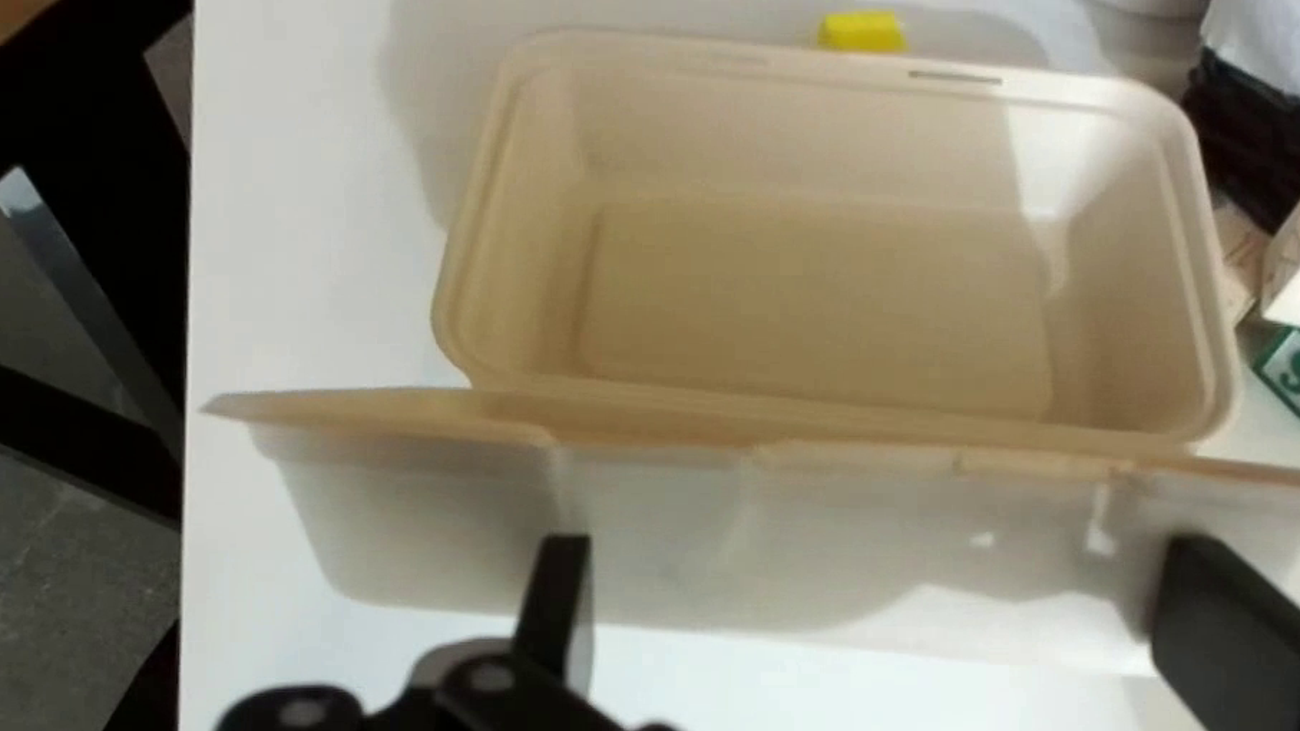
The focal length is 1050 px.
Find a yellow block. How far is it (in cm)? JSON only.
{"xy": [866, 27], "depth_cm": 39.7}
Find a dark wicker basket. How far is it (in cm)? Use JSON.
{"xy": [1279, 149], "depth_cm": 37.9}
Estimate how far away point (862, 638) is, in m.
0.171
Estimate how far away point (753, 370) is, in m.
0.356
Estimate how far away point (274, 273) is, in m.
0.373
